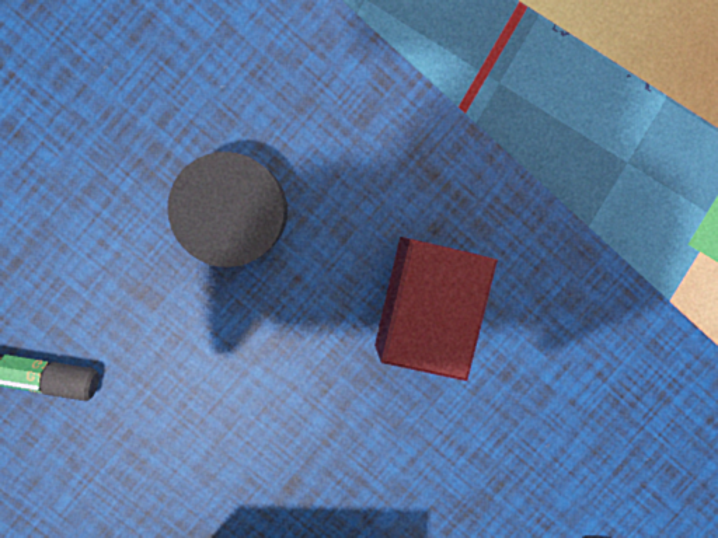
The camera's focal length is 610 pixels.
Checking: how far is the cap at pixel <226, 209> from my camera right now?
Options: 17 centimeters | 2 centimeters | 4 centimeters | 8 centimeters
17 centimeters

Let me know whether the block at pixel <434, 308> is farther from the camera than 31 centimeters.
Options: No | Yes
No

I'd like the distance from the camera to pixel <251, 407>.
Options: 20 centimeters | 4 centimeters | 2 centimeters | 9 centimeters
20 centimeters

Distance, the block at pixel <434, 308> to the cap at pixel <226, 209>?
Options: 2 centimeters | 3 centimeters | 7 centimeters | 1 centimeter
7 centimeters

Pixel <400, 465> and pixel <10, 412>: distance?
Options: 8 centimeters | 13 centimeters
13 centimeters

